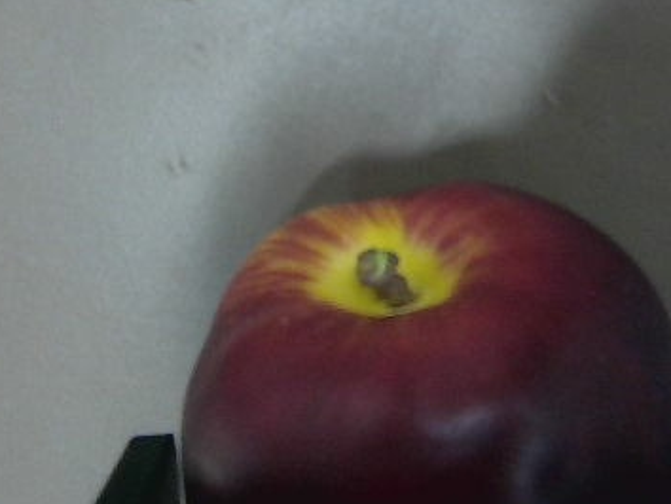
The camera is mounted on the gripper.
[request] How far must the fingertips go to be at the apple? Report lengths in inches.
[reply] 2.0 inches
